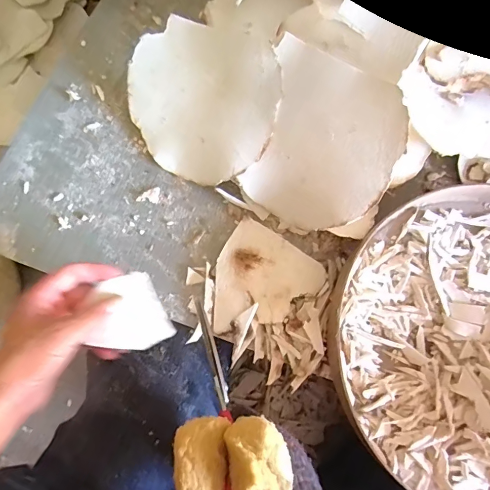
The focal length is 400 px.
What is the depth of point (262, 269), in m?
0.407
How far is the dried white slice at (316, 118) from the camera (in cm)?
38.6
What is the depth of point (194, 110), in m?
0.425
